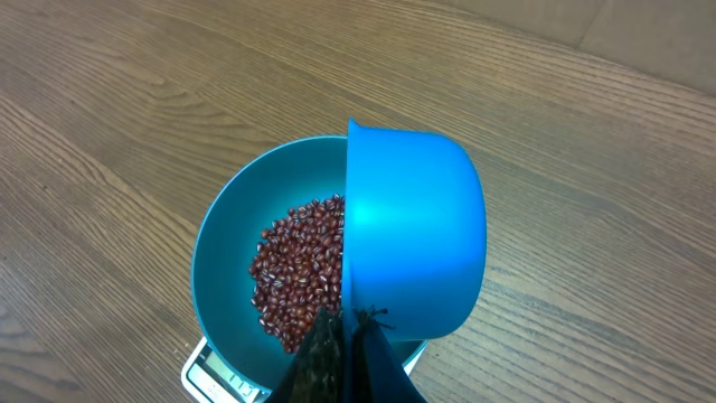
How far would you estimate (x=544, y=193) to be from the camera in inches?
13.02

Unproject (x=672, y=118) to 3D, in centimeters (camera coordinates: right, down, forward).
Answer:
(30.3, -7.8, 34.2)

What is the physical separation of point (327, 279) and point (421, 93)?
232 millimetres

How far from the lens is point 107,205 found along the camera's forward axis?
1.263ft

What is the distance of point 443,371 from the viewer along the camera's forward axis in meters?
0.286

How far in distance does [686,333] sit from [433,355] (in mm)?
192

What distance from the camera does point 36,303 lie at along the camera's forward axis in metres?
0.352

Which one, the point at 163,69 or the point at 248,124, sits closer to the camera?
the point at 248,124

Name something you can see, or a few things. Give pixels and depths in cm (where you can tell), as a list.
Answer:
- scoop [414,234]
- bowl [224,258]: 26.5 cm

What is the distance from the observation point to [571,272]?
0.990 feet

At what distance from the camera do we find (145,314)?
33.5 cm

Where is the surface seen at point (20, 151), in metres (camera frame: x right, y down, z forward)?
(-0.399, -0.057, 0.430)

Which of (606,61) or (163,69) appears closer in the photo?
(606,61)

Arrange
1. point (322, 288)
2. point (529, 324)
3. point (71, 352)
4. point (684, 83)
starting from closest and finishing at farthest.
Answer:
point (322, 288)
point (529, 324)
point (71, 352)
point (684, 83)

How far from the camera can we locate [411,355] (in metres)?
0.201

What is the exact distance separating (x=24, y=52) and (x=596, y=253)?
734mm

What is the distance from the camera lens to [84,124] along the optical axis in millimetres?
434

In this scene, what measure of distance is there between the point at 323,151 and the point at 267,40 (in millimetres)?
253
